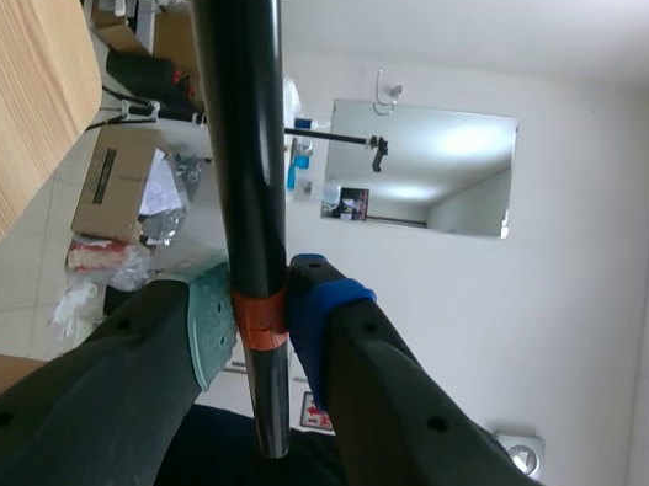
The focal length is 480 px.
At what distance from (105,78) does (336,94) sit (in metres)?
1.05

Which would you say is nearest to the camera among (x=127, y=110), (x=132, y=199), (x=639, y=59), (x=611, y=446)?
(x=127, y=110)

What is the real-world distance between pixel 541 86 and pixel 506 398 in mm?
1487

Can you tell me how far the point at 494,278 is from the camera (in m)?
2.31

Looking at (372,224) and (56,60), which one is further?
(372,224)

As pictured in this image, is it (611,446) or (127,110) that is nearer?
(127,110)

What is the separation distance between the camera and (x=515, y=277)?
7.546ft

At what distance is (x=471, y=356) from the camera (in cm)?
229.7

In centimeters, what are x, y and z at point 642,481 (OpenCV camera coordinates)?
(142.3, 107.2, 215.4)

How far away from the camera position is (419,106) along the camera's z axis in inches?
92.95

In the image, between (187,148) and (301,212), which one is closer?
(187,148)

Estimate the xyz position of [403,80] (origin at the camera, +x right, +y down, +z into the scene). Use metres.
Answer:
(0.379, -0.785, 2.361)

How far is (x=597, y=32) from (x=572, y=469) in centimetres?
192.4

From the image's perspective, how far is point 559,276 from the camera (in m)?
2.29

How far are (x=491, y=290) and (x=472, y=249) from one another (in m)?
0.22

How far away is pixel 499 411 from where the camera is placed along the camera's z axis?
7.465ft

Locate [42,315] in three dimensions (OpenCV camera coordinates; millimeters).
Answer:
(-998, 257, 1649)

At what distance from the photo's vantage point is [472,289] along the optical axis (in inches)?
91.01

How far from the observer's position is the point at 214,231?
93.28 inches

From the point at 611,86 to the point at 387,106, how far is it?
105.6cm

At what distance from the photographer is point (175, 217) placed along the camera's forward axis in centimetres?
202.6

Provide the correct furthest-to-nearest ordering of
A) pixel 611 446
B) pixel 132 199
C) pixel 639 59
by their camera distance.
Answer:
pixel 611 446
pixel 639 59
pixel 132 199

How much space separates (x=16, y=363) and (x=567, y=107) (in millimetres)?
2436
